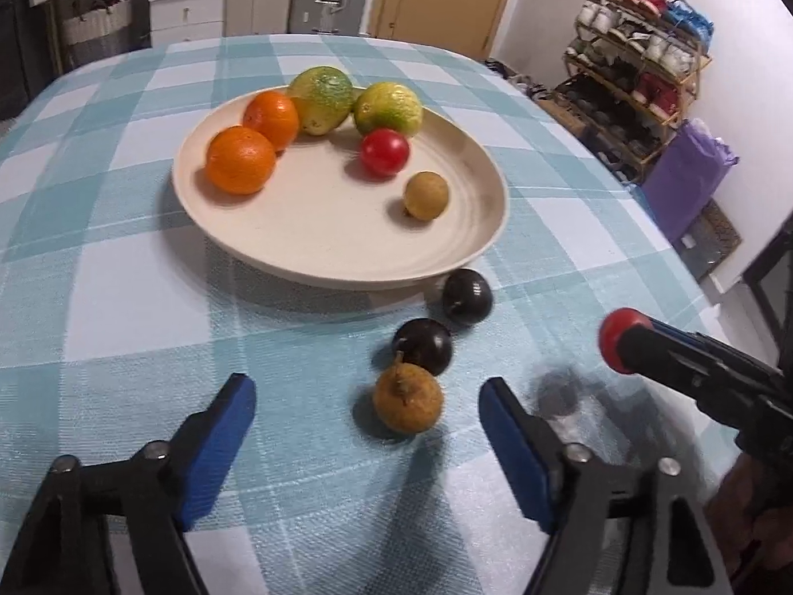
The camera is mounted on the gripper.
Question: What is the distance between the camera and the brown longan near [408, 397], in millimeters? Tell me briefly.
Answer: In this image, the depth of the brown longan near [408, 397] is roughly 130 mm.

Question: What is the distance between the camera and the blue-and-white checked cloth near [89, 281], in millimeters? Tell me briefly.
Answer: In this image, the depth of the blue-and-white checked cloth near [89, 281] is roughly 157 mm.

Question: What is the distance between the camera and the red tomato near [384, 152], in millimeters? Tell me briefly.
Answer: In this image, the depth of the red tomato near [384, 152] is roughly 229 mm.

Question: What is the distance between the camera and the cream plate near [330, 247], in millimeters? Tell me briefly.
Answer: In this image, the depth of the cream plate near [330, 247] is roughly 197 mm.

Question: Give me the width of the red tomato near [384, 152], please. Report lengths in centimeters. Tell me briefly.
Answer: The true width of the red tomato near [384, 152] is 3.5 cm.

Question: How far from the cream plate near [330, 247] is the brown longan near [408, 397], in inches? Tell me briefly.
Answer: The brown longan near [408, 397] and the cream plate near [330, 247] are 3.9 in apart.

